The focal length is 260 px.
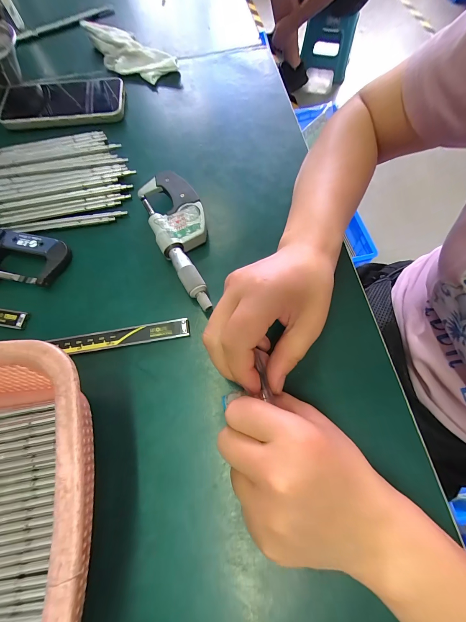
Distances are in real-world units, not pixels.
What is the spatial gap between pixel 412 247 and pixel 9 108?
111.8 centimetres

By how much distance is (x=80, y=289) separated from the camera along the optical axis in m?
0.26

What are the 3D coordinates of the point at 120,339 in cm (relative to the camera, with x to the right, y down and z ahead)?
(-9.9, 2.5, 23.4)

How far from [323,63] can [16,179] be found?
186.3 centimetres

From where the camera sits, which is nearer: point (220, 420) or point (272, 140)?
point (220, 420)

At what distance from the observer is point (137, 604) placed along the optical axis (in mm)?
173

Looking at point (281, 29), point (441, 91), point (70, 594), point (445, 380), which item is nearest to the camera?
point (70, 594)

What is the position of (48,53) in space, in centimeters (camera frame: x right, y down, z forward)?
(-27.9, -38.9, 40.0)

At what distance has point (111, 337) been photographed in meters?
0.23

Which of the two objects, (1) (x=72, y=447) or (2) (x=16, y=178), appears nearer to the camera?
(1) (x=72, y=447)

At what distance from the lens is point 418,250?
0.96 meters

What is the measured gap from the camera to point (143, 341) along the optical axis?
234 mm

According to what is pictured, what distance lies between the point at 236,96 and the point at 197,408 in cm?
39.7

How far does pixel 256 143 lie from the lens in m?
0.32

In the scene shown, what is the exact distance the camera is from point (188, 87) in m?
0.37

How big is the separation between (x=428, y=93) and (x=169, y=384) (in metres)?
0.31

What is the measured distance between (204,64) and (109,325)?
0.40 meters

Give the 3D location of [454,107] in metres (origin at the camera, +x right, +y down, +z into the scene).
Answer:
(0.163, -0.150, 0.194)

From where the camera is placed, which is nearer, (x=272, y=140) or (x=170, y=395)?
(x=170, y=395)

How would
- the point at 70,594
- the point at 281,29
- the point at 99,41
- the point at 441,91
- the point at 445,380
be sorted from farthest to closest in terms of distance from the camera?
the point at 281,29 → the point at 99,41 → the point at 445,380 → the point at 441,91 → the point at 70,594

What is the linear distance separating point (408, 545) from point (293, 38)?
200.6 cm

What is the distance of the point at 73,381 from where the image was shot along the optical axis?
0.510ft

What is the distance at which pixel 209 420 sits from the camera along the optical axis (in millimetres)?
214
